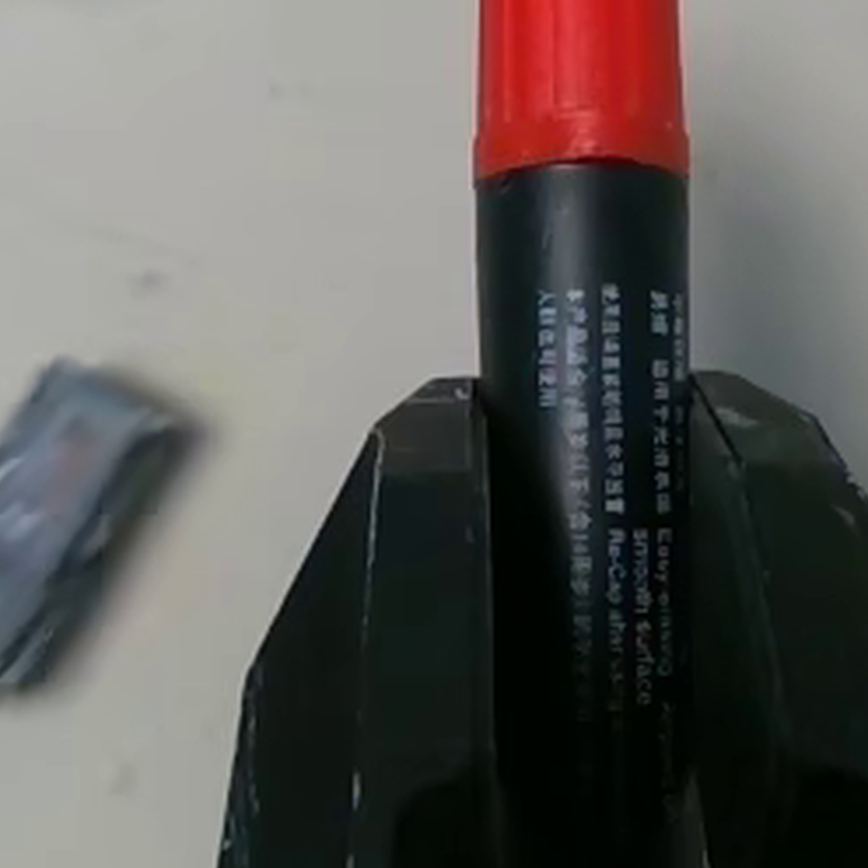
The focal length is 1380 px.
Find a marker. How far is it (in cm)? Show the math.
Position in the image: (582, 134)
Edges: (486, 403), (689, 401)
Span in the image = √((689 - 486)² + (403 - 401)²) = 203 px
Physical span ≈ 1.7 cm
Depth = focal length · physical span / span in the image = 1380 · 1.7 / 203 = 11.6 cm
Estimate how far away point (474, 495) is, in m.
0.10
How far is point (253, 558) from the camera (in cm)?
17.9
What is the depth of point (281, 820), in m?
0.08
